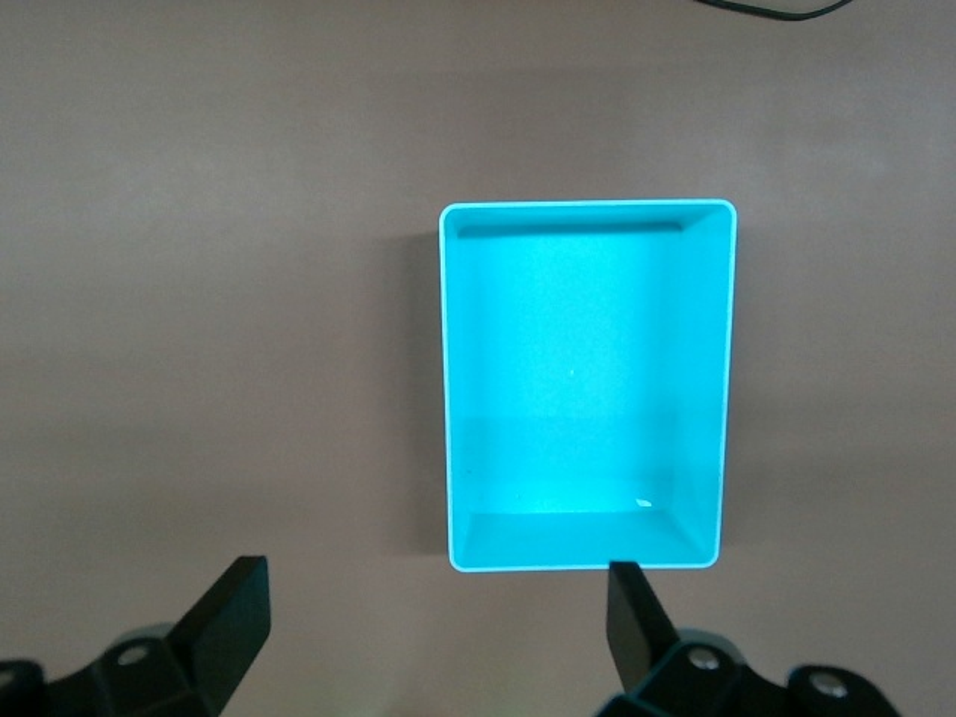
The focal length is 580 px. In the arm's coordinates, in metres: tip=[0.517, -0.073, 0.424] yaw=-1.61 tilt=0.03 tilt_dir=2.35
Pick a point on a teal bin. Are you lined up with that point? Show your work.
Teal bin: at (586, 309)
Spot straight below the gripper: (475, 363)
Error right in the picture: about 0.109 m
Error up in the picture: about 0.051 m
Picture right, in the arm's axes = (cos(yaw), sin(yaw)) = (cos(-1.61), sin(-1.61)) = (-0.039, -0.999)
Picture up, in the arm's axes = (-sin(yaw), cos(yaw)) = (0.999, -0.039)
Move = error right * picture right + error up * picture up = 0.109 * (-0.039, -0.999) + 0.051 * (0.999, -0.039) = (0.047, -0.111) m
New position = tip + move = (0.517, -0.073) + (0.047, -0.111) = (0.564, -0.184) m
Distance to move = sqrt(0.047^2 + (-0.111)^2) = 0.121 m
Lined up (within 0.02 m)? 0.121 >= 0.02, so no
